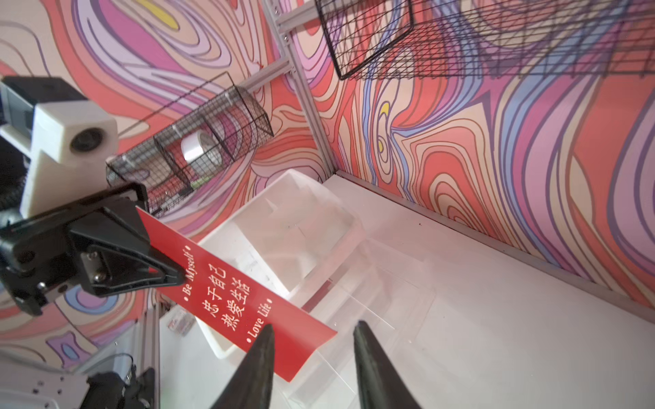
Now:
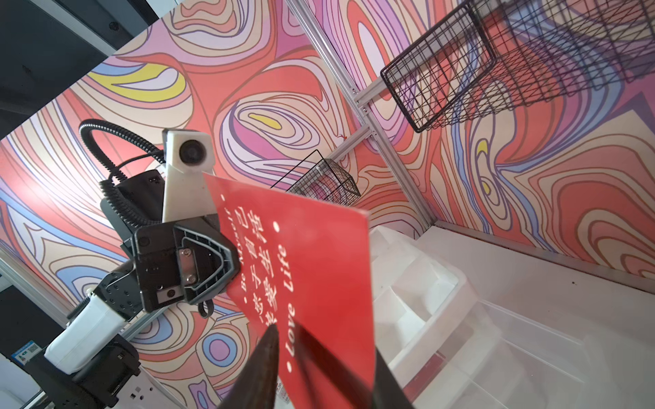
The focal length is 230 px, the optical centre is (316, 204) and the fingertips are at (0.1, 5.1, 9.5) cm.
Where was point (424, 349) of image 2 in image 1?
[320, 277]
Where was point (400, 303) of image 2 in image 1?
[303, 241]
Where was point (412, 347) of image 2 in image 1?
[311, 277]
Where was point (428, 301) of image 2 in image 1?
[326, 238]
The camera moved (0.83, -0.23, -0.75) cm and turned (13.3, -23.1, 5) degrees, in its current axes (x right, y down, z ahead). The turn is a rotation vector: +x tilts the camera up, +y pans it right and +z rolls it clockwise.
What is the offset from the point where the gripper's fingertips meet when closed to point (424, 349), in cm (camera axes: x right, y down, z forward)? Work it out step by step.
In image 1: (320, 277)
Lens distortion: small, but non-square pixels can throw off triangulation
Estimated depth ~ 25.0 cm
Right of the camera ~ 11.9 cm
Down from the camera ~ 14.8 cm
From the fingertips = (right, down, depth) - fingertips = (11.9, 14.8, 25.0) - (0.1, 5.1, 9.5) = (11.8, 9.7, 15.5) cm
Is that point where the fingertips would close? no
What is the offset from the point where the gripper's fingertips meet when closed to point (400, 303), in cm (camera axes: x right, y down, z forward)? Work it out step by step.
In image 1: (303, 241)
Lens distortion: small, but non-square pixels can throw off triangulation
Estimated depth ~ 30.2 cm
Right of the camera ~ 11.1 cm
Down from the camera ~ 12.3 cm
From the fingertips = (right, down, depth) - fingertips = (11.1, 12.3, 30.2) - (0.1, 5.1, 9.5) = (11.0, 7.2, 20.7) cm
Is that point where the fingertips would close? no
